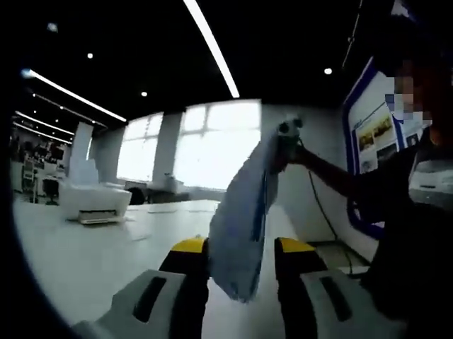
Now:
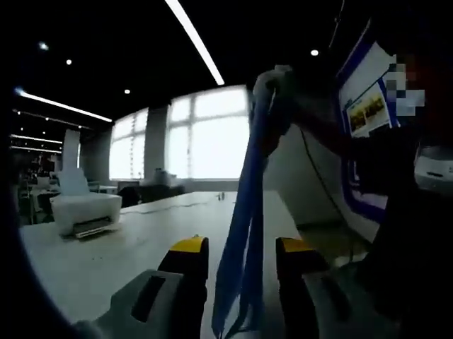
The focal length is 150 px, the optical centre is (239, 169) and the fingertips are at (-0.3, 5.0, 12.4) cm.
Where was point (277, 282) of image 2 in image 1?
[275, 283]
